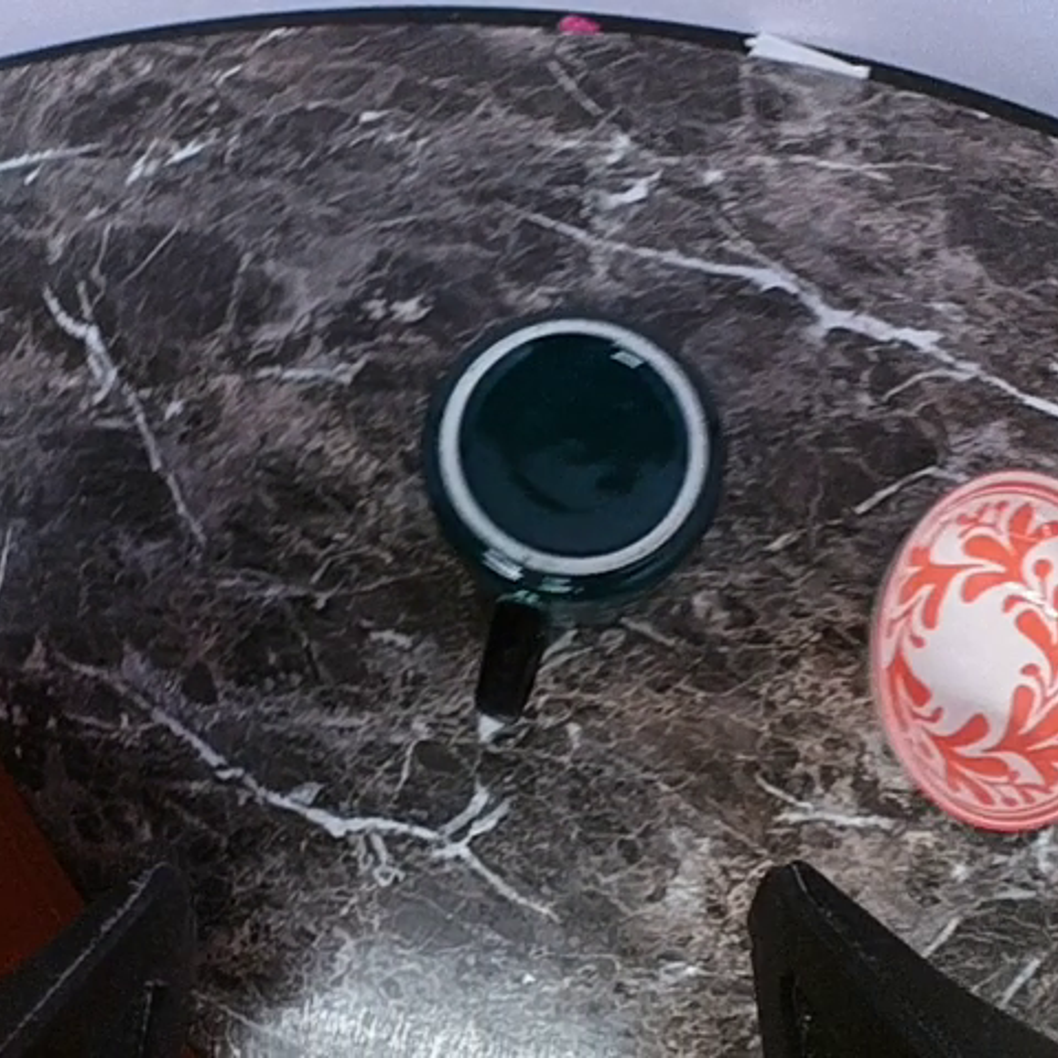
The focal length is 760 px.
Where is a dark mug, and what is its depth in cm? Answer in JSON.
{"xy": [569, 446], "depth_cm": 19.4}
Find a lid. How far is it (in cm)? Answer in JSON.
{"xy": [1010, 629], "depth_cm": 23.0}
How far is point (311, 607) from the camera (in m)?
0.280
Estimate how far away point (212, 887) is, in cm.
26.6
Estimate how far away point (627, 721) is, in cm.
25.9
